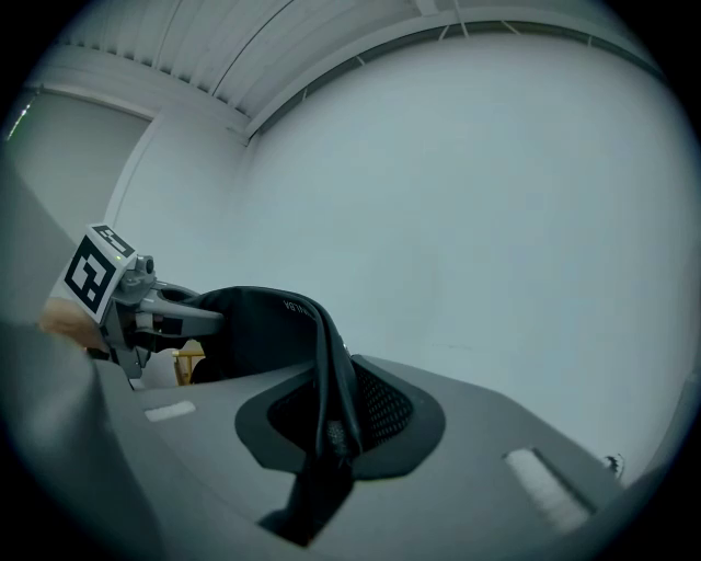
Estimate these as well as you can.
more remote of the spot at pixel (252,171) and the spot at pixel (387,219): spot at pixel (252,171)
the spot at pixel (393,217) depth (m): 0.455
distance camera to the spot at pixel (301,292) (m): 0.616
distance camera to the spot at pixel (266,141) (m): 1.106
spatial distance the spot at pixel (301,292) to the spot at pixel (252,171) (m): 1.229
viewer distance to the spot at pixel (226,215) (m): 1.207
